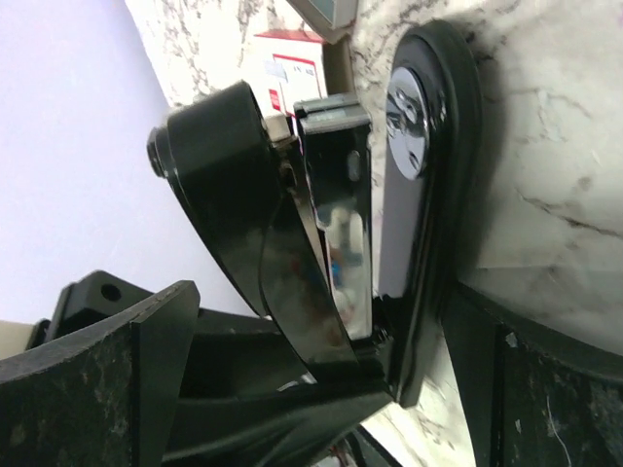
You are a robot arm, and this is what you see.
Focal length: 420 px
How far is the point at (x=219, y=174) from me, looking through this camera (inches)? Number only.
4

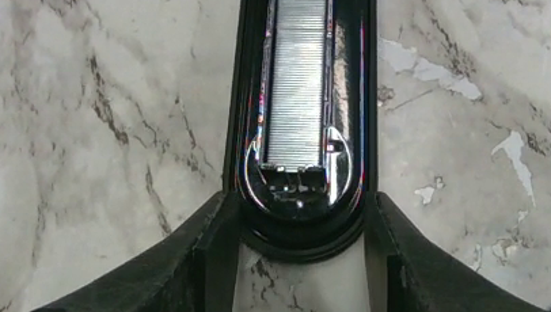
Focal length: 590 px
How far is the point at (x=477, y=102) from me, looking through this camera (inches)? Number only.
6

